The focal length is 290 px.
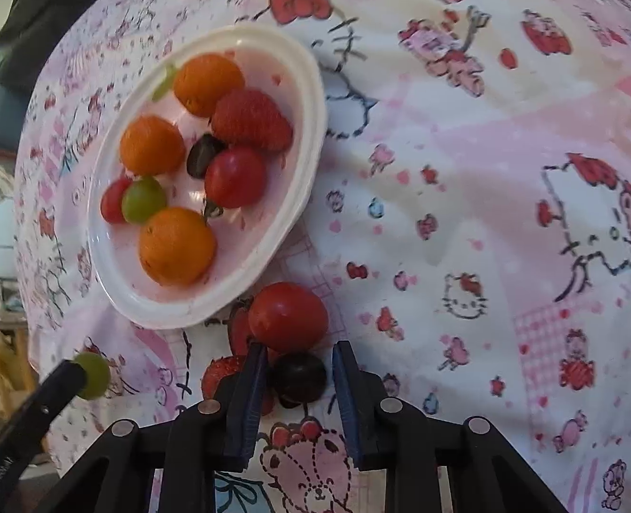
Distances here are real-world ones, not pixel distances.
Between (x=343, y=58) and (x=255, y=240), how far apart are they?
0.346 feet

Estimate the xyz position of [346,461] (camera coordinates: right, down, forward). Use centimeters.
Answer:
(1.5, 8.8, 10.5)

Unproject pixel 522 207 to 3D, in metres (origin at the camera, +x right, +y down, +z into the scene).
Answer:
(0.074, -0.019, 0.085)

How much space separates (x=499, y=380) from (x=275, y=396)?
0.094 meters

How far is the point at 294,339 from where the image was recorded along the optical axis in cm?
11.2

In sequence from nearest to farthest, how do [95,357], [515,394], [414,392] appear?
[515,394], [414,392], [95,357]

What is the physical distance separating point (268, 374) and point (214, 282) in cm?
5.5

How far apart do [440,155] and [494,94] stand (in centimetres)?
4.5

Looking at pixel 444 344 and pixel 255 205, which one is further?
pixel 255 205

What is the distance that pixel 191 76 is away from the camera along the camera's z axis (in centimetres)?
13.6

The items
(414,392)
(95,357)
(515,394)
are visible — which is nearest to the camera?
(515,394)

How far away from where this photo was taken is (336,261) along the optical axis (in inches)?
4.92

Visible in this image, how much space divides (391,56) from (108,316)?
0.246 meters

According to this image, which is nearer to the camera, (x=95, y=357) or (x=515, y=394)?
(x=515, y=394)

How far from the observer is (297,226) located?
0.431ft

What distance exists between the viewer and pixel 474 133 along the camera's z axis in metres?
0.100

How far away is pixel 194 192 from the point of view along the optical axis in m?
0.171

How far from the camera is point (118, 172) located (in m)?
0.193

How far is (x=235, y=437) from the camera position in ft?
0.219

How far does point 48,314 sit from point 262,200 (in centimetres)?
32.3

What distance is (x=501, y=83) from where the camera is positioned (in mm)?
95

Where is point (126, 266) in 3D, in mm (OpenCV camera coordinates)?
(-132, 5, 176)
